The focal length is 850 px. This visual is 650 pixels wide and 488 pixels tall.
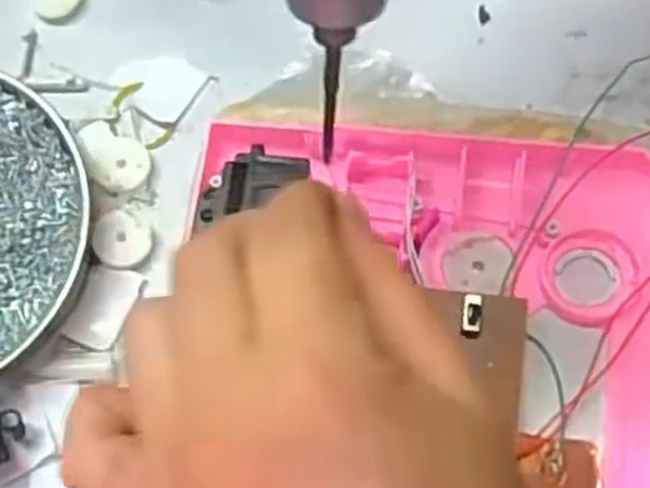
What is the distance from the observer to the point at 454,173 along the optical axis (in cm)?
30.4

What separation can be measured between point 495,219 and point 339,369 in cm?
14.4

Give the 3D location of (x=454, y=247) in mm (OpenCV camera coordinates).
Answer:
(44, 2, 299)

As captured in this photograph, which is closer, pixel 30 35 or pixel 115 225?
pixel 115 225

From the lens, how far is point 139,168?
0.335 m

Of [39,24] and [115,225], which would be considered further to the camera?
[39,24]

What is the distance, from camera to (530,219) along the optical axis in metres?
0.297

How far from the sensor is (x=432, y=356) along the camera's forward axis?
20.1 cm

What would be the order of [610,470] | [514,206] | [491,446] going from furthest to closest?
[514,206]
[610,470]
[491,446]

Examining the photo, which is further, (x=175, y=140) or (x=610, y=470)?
(x=175, y=140)

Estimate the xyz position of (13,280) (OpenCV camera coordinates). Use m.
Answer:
(-0.120, 0.014, 0.318)

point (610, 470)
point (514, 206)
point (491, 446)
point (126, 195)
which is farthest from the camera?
point (126, 195)

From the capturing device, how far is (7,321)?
313 mm

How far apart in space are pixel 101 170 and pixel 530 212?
0.163 m

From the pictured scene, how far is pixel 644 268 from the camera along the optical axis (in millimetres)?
294

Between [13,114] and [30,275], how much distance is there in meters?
0.064

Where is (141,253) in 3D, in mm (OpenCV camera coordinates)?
(-71, 3, 325)

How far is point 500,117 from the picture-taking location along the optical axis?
304mm

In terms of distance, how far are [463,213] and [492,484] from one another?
0.131m

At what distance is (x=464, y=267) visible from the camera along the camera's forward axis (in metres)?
0.297

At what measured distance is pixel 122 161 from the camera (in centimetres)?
33.6

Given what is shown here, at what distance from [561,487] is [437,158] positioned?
11.6cm
